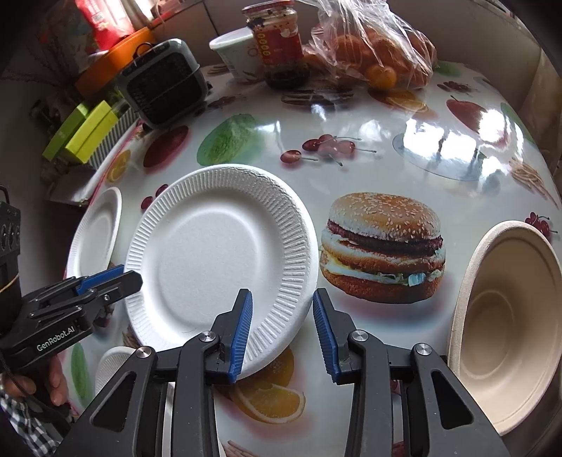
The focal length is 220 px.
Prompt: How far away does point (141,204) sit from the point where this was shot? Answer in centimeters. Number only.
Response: 22.3

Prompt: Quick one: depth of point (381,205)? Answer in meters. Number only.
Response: 0.151

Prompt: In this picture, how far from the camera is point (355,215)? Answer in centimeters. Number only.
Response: 15.3

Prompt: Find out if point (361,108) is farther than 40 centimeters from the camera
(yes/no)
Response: no

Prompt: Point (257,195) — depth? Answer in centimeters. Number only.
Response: 16.3

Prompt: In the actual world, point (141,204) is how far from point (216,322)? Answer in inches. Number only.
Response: 8.3

